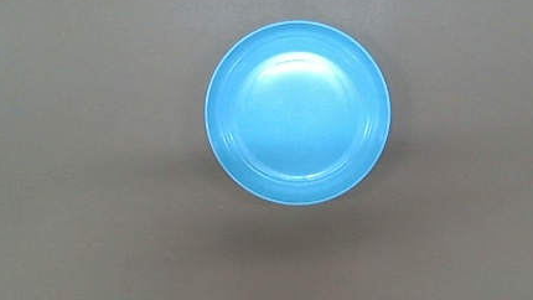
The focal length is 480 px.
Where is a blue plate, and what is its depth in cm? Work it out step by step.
Position in the image: (296, 107)
Edges: (205, 112), (389, 112)
Span in pixels = 389 − 205 = 184 px
Real span ≈ 19.8 cm
Distance from the camera = focal length × real span ÷ span in pixels = 480 × 19.8 ÷ 184 = 51.7 cm
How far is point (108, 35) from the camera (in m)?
0.521
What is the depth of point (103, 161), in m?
0.551
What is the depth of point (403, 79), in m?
0.530
